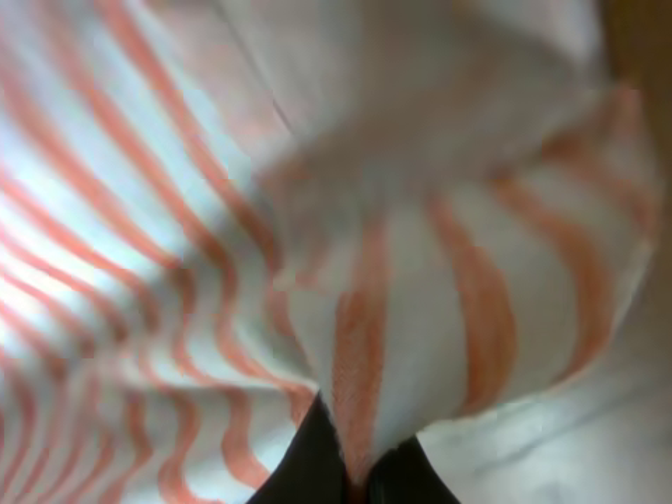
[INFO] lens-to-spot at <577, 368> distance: 160 millimetres
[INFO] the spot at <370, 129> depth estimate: 155 millimetres
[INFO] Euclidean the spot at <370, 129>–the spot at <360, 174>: 16 millimetres
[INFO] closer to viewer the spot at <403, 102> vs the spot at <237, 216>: the spot at <403, 102>
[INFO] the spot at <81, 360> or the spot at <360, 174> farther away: the spot at <81, 360>
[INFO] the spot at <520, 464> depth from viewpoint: 176 millimetres
